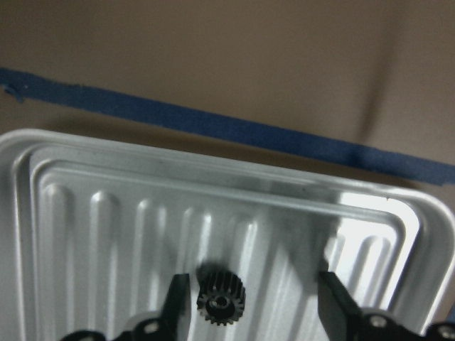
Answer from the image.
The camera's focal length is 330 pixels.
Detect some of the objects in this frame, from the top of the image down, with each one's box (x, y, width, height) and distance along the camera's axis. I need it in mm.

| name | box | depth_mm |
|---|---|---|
| blue tape strip | [0, 68, 455, 117] | 132 |
| silver metal tray | [0, 130, 455, 211] | 151 |
| small black gear | [197, 271, 48, 54] | 151 |

